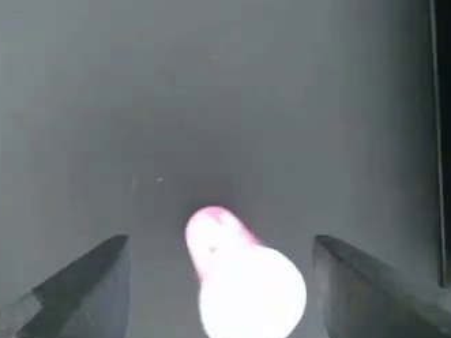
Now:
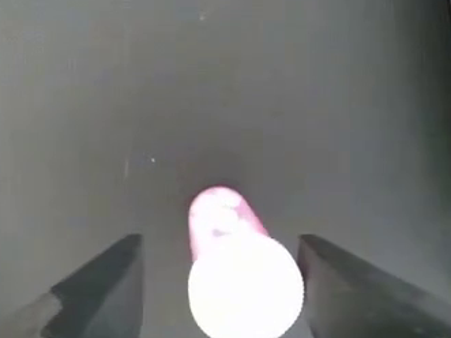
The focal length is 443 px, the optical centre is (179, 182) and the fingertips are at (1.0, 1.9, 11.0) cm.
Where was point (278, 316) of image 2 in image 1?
[279, 323]
